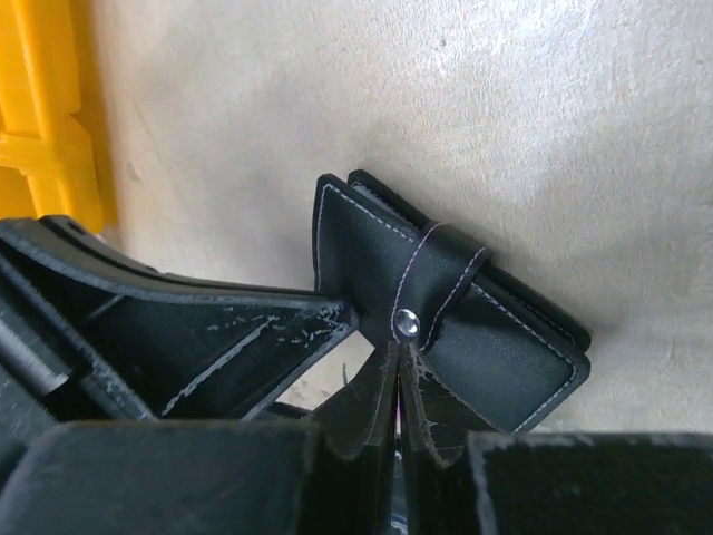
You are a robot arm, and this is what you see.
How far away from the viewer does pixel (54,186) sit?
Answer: 319 mm
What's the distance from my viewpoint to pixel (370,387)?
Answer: 103 mm
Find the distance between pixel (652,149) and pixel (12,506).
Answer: 130 mm
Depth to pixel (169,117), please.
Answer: 259 mm
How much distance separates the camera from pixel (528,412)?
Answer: 147 mm
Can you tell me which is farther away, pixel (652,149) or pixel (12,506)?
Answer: pixel (652,149)
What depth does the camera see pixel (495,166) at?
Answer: 143 mm
